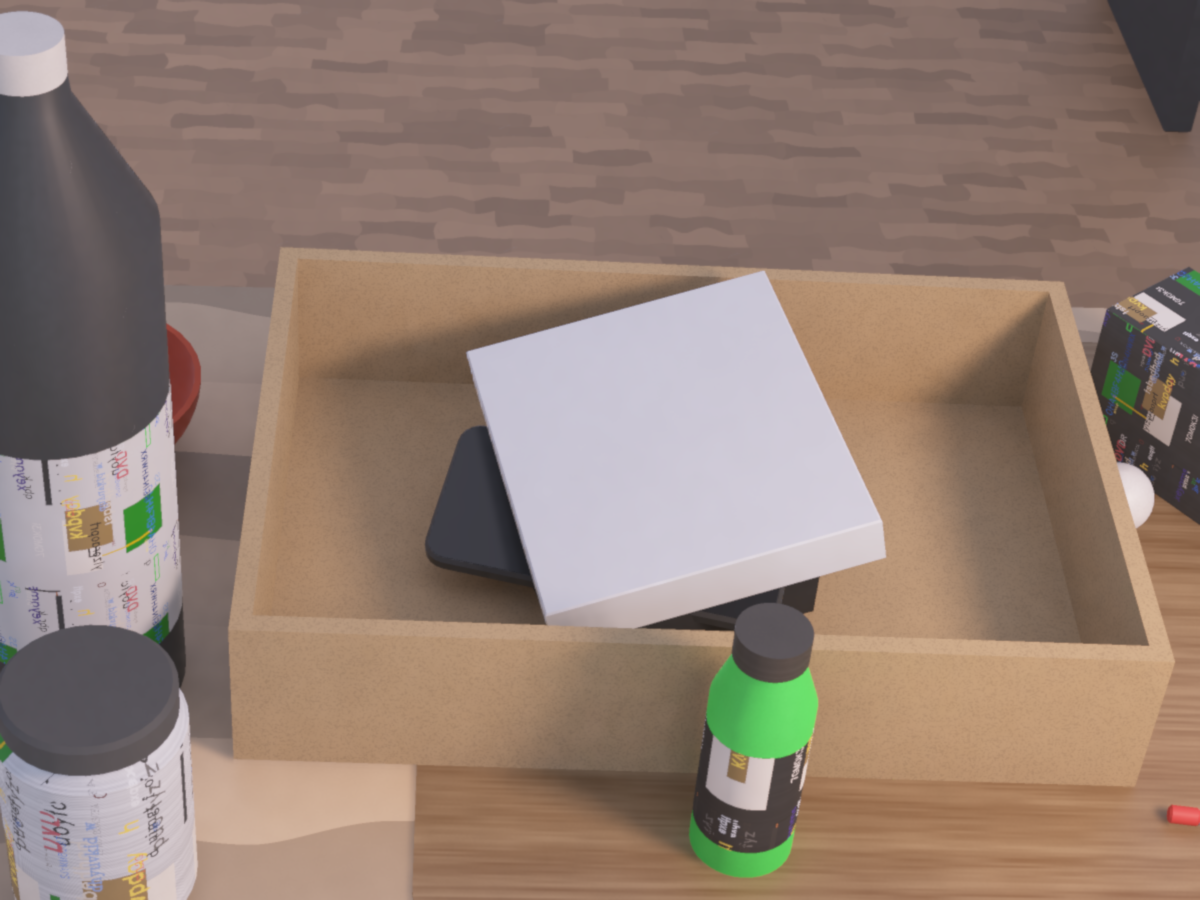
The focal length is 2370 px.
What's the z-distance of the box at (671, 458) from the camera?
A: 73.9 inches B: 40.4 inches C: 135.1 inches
B
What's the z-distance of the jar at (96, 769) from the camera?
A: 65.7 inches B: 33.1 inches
B
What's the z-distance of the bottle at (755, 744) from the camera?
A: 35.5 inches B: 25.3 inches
A
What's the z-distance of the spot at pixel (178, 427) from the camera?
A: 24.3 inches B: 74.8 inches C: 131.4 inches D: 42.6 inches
D
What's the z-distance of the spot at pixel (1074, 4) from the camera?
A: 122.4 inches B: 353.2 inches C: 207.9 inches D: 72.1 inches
A
